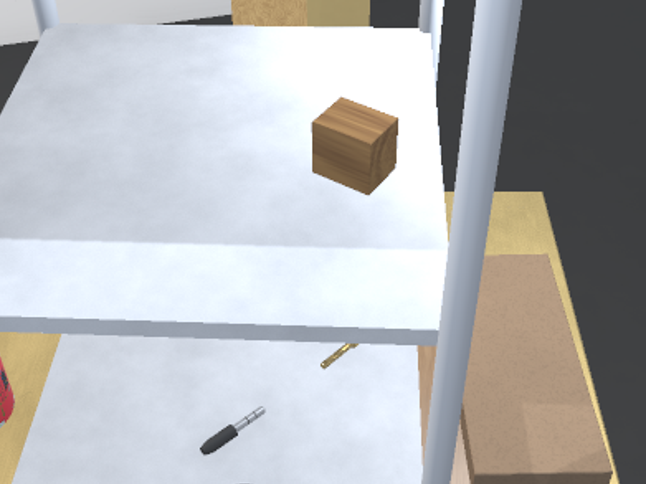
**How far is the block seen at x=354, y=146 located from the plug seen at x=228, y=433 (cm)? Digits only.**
27.5

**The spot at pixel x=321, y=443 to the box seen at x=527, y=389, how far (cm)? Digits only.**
17.0

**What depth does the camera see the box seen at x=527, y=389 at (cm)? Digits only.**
75.3

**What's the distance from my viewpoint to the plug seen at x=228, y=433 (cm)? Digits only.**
72.4

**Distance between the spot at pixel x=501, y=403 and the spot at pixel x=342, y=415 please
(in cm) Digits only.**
12.5

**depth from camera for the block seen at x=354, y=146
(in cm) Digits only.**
56.6

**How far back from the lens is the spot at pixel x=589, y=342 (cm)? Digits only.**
196.1

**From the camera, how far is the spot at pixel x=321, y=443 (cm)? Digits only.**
72.9

